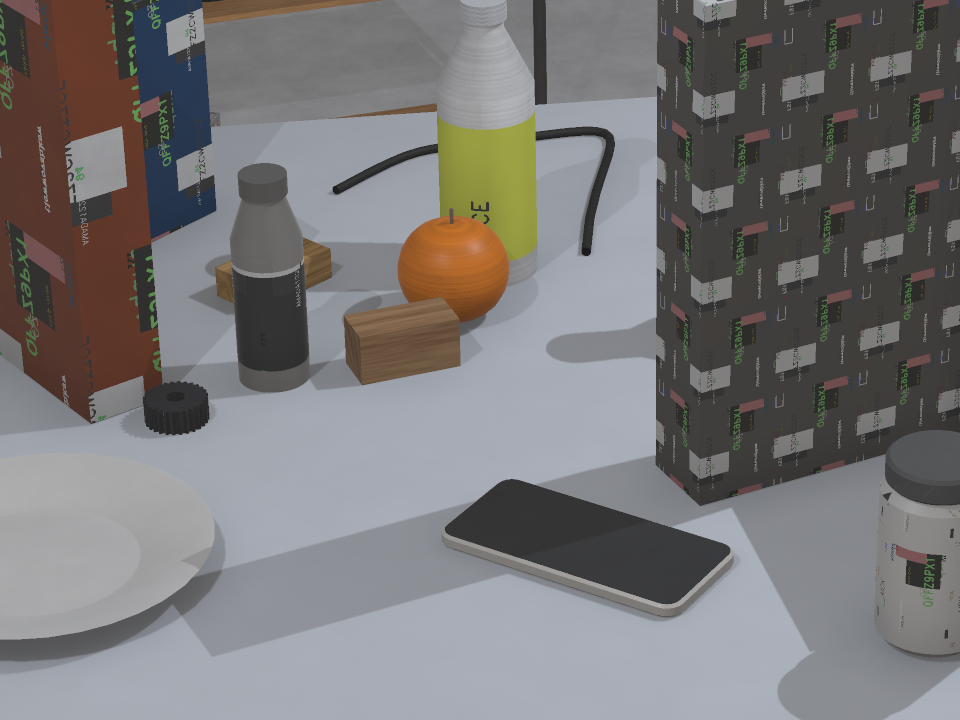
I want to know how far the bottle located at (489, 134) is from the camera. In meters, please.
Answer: around 2.04 metres
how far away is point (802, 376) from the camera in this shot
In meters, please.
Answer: around 1.83 metres
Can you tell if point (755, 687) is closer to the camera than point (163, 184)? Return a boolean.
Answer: true
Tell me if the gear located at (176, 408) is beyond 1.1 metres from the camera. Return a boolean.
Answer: true
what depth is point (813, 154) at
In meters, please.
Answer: around 1.77 metres
